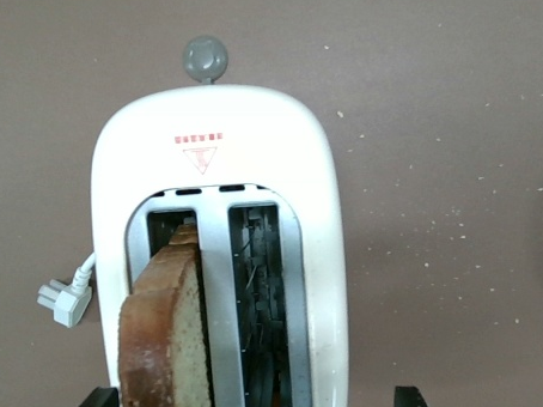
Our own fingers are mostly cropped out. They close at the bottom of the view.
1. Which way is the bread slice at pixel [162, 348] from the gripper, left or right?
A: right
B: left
B: left
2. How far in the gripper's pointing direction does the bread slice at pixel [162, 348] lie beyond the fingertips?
6 millimetres
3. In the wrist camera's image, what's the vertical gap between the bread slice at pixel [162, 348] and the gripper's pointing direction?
15 millimetres up
